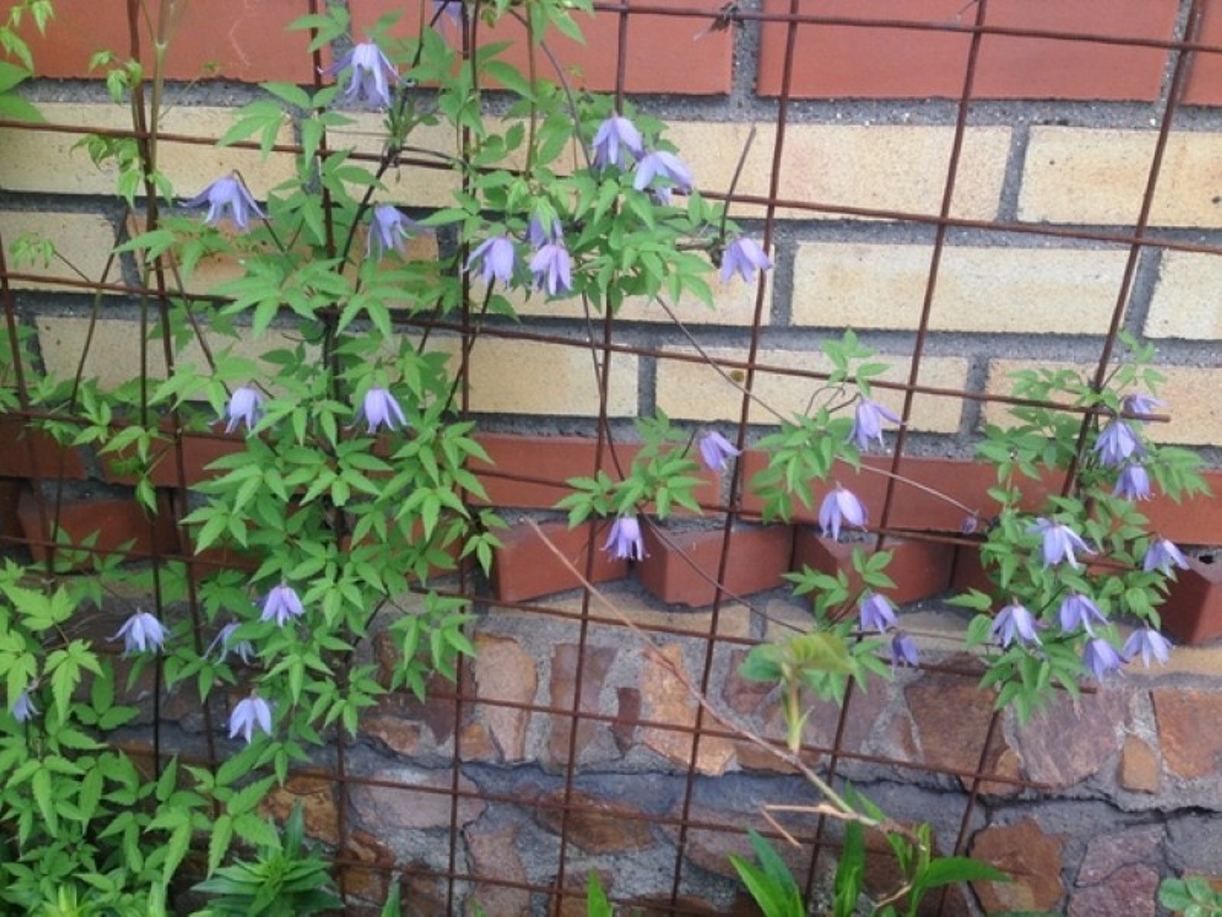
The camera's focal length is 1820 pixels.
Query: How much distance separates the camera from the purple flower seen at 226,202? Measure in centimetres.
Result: 123.2
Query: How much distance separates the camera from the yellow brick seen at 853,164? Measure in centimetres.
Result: 131.3
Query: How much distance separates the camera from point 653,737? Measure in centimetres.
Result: 147.5
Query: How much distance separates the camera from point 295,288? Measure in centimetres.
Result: 123.0
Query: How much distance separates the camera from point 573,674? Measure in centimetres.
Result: 147.8
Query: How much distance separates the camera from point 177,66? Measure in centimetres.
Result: 131.5
